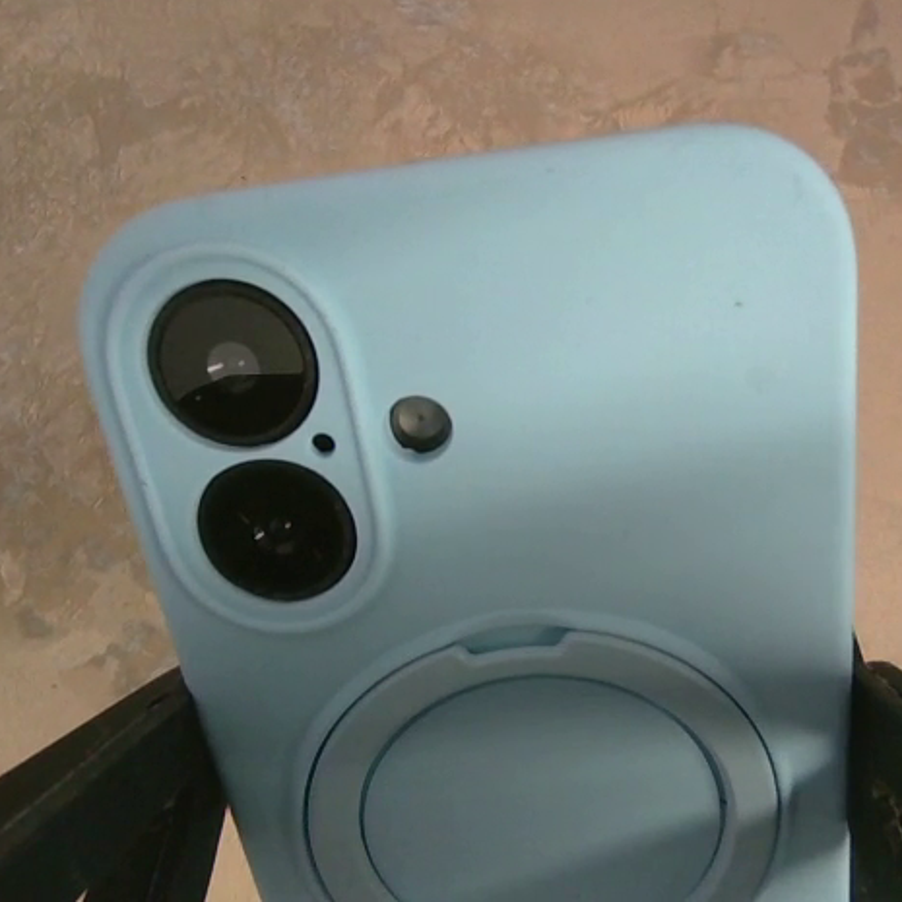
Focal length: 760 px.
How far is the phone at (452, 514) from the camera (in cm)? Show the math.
Actual size ≈ 7.2 cm
Edges: (132, 514), (852, 514)
Size in pixels = 852 - 132 = 720 px
Depth = focal length · actual size / size in pixels = 760 · 7.2 / 720 = 7.6 cm
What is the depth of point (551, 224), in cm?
6.7
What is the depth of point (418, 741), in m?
0.082
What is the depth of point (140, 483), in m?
0.074
